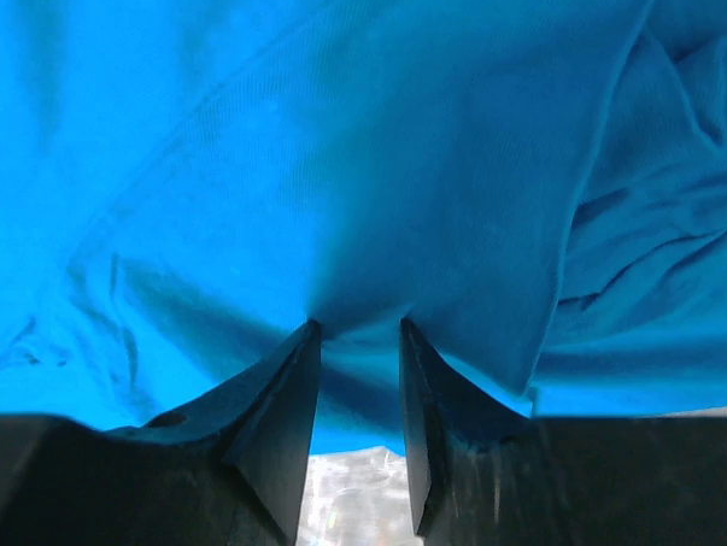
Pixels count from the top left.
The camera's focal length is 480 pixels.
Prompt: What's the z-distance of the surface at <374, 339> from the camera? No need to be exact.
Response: It's roughly 6 inches from the lens.

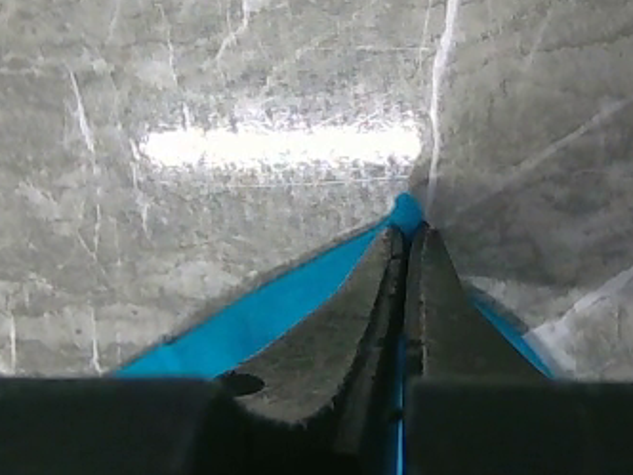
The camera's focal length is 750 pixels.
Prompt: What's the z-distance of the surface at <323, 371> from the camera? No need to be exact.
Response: It's roughly 3 inches from the lens.

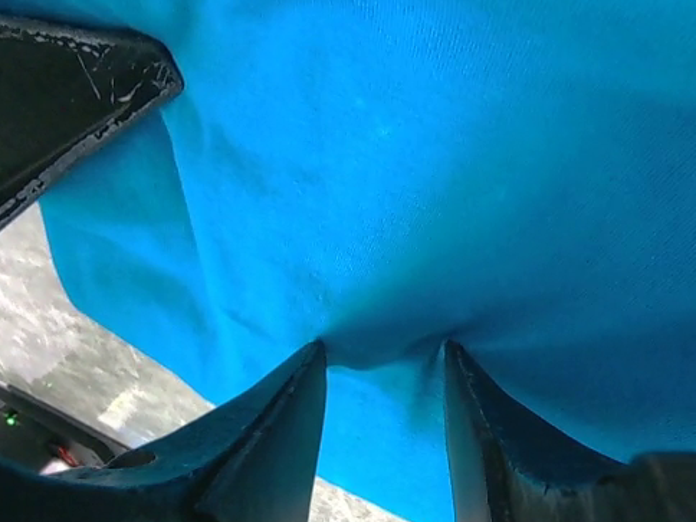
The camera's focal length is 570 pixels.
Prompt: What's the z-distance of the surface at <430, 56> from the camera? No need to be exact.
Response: It's roughly 4 inches from the lens.

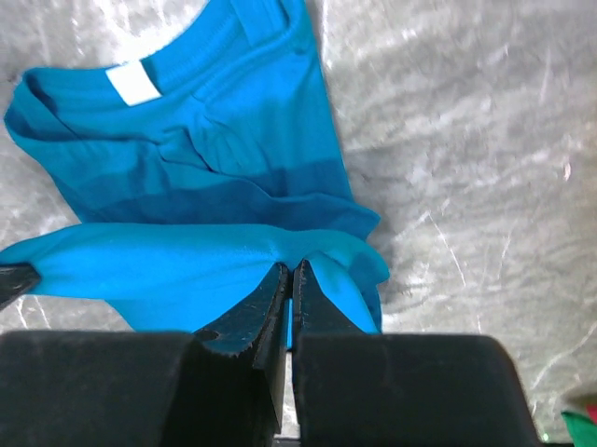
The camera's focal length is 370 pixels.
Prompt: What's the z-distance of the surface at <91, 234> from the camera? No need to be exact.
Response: It's roughly 9 inches from the lens.

